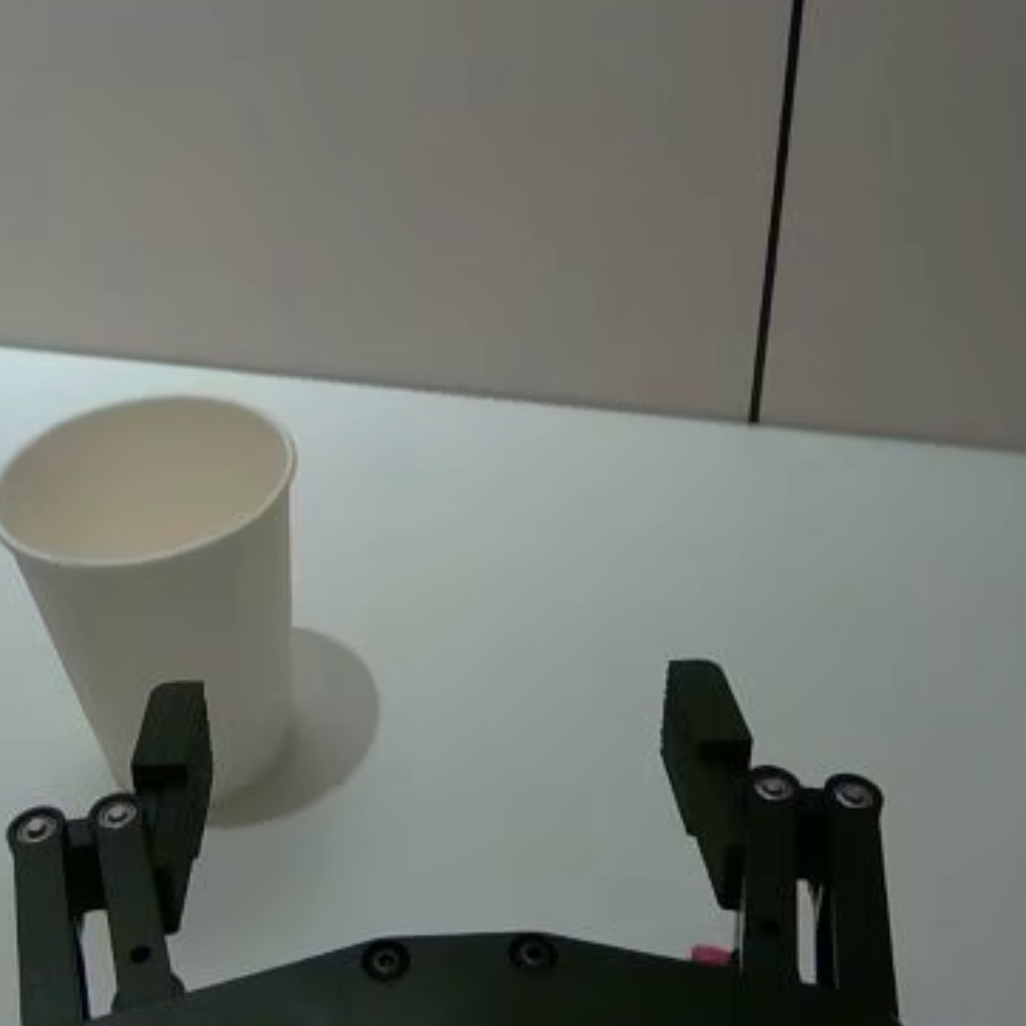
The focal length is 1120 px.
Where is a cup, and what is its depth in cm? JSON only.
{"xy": [140, 517], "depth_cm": 37.2}
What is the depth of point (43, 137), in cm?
56.2
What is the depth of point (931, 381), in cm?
49.6
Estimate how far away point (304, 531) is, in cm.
48.1
